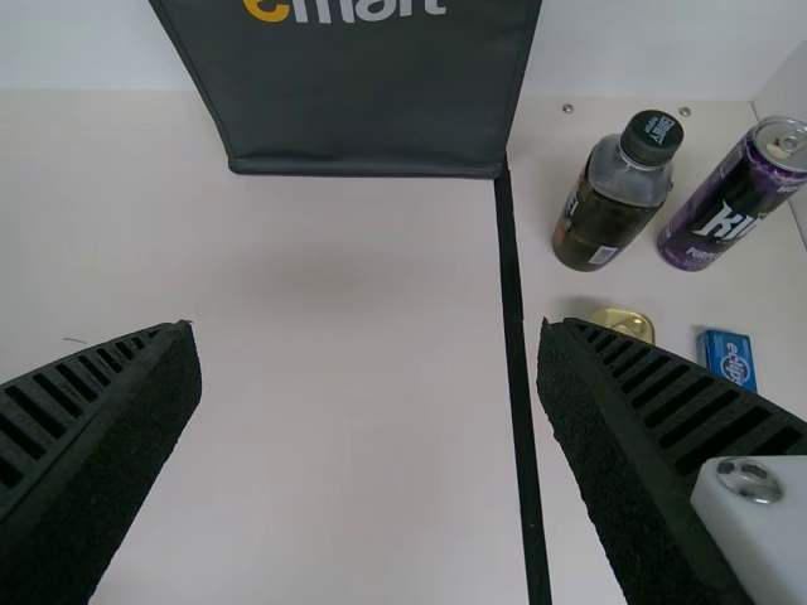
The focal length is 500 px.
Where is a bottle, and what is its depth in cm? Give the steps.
Pixel: (614, 192)
Edges: (582, 173), (657, 210)
Size in pixels = √((657 - 582)² + (210 - 173)²) = 84 px
True size ≈ 6.6 cm
Distance from the camera = focal length · true size / size in pixels = 500 · 6.6 / 84 = 39.3 cm
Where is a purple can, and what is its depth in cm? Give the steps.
Pixel: (734, 201)
Edges: (715, 168), (759, 220)
Size in pixels = √((759 - 715)² + (220 - 168)²) = 68 px
True size ≈ 5.5 cm
Distance from the camera = focal length · true size / size in pixels = 500 · 5.5 / 68 = 40.4 cm
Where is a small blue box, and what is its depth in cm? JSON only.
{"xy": [728, 359], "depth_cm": 43.0}
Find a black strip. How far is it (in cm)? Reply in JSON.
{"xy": [520, 380], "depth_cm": 45.1}
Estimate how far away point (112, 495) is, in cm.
7.7
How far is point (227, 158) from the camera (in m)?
0.551
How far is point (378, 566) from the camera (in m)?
0.386
